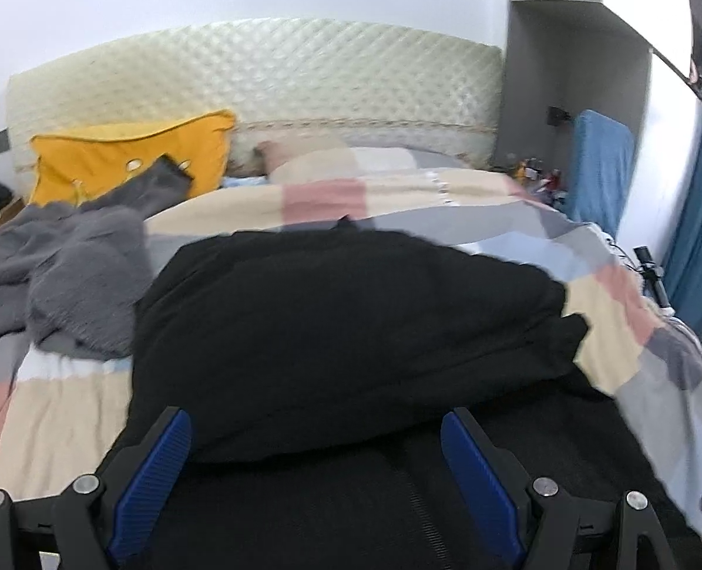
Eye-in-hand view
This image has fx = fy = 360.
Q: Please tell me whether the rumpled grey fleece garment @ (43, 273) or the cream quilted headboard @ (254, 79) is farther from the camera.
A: The cream quilted headboard.
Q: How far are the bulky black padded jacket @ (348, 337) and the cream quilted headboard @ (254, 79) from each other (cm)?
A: About 95.8 cm.
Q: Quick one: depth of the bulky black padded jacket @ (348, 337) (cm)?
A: About 25.4 cm.
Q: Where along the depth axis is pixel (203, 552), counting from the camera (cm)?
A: About 17.9 cm.
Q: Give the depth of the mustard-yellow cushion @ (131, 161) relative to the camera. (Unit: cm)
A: About 79.2 cm.
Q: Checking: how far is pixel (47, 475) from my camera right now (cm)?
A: About 22.1 cm.
